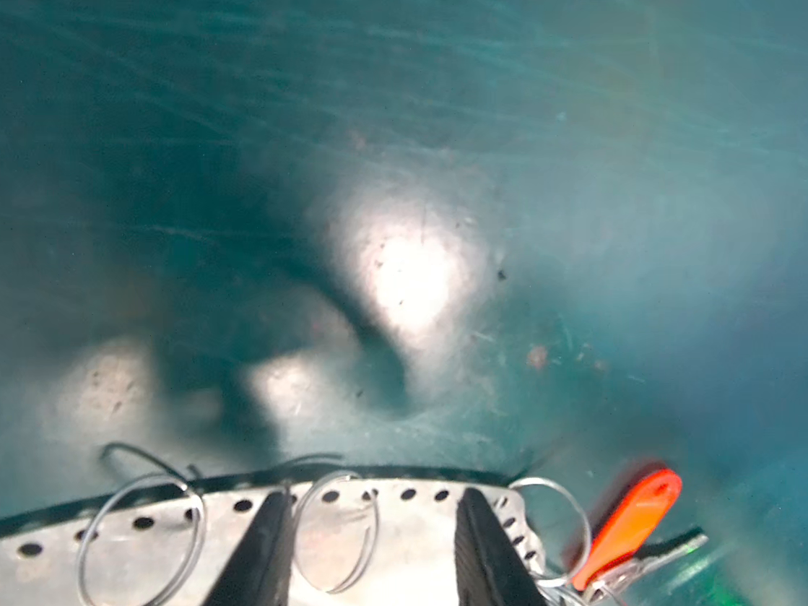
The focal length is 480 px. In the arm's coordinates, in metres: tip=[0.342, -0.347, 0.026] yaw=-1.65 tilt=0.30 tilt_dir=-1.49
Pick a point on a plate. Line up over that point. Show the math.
Plate: pixel (11, 582)
Going straight down, the gripper lands at: (347, 455)
Gap right in the image ≈ -0.067 m
Gap up in the image ≈ -0.010 m
Image right, in the arm's axes = (cos(yaw), sin(yaw)) = (cos(-1.65), sin(-1.65)) = (-0.079, -0.997)
Image up, in the arm's axes = (-sin(yaw), cos(yaw)) = (0.997, -0.079)
Move = gap right × image right + gap up × image up = -0.067 × (-0.079, -0.997) + (-0.010) × (0.997, -0.079) = (-0.005, 0.068) m
Goal = tip + move = (0.342, -0.347) + (-0.005, 0.068) = (0.337, -0.279) m
Distance to move = √((-0.005)² + 0.068²) = 0.068 m
Lined up before moving (within 0.02 m)? 0.068 ≥ 0.02, so no
